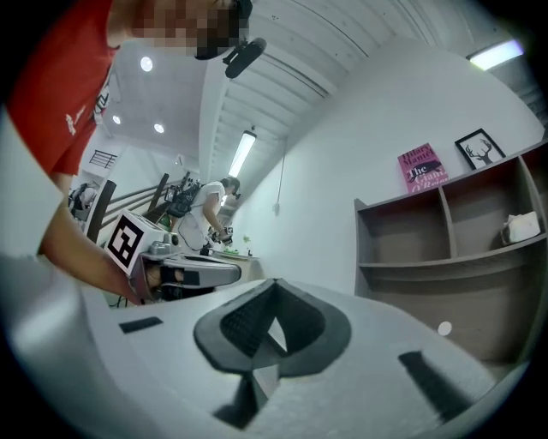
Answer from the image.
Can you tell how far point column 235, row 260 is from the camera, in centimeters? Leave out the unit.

104.9

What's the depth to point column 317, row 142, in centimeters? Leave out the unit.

115.9

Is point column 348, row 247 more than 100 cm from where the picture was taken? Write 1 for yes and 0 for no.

0

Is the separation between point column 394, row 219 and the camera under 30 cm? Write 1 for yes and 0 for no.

0

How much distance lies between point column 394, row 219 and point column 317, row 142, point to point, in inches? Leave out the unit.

41.3

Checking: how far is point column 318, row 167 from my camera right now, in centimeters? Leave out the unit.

103.3

